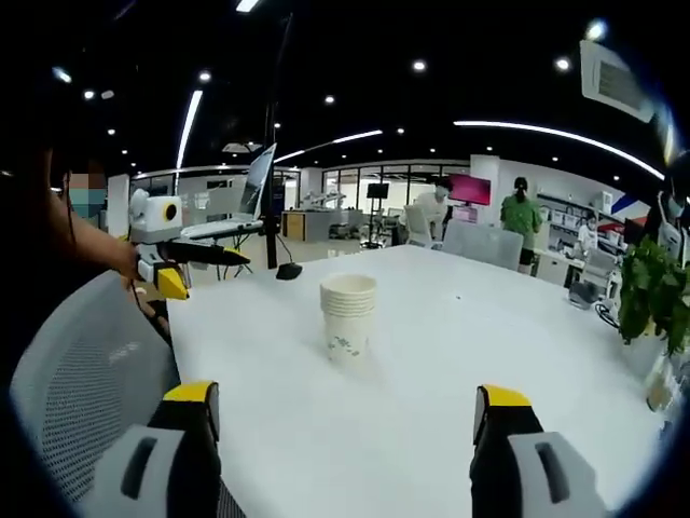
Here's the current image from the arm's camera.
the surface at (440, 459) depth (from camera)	15.5 cm
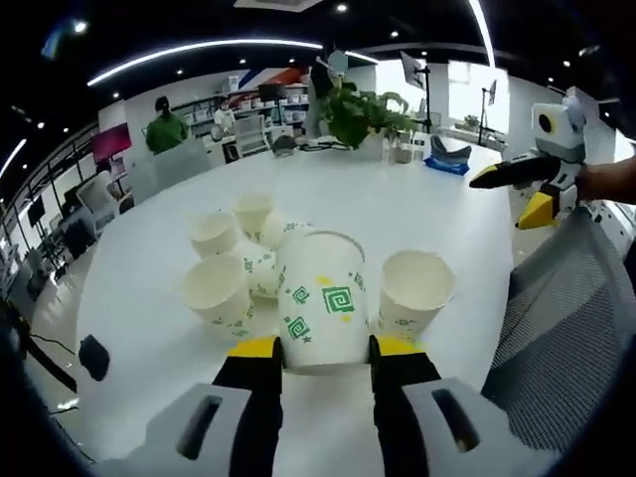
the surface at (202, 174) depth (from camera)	90.1 cm
